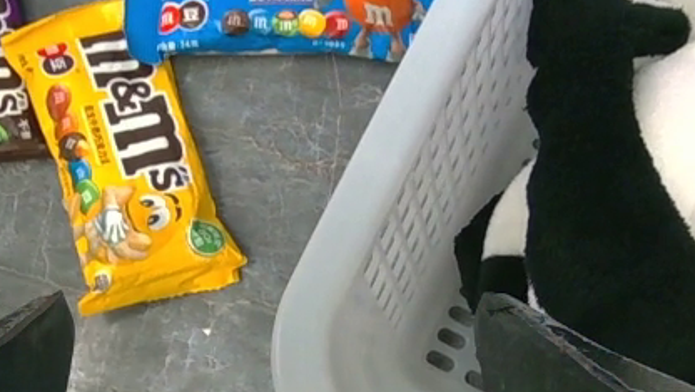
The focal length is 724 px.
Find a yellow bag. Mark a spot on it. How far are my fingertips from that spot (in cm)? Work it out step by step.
Where the fingertips would meet: at (271, 310), depth ≈ 15.0 cm
Yellow bag: at (117, 160), depth ≈ 27.2 cm
Ahead = object depth - fingertip depth = 27.2 - 15.0 = 12.2 cm
Right of the fingertips ≈ -5.9 cm
Down from the fingertips ≈ -4.3 cm
Distance = sqrt(ahead^2 + right^2 + down^2) = sqrt(12.2^2 + (-5.9)^2 + (-4.3)^2) = 14.2 cm
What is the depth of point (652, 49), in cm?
21.9
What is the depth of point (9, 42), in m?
0.292
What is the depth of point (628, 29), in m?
0.216
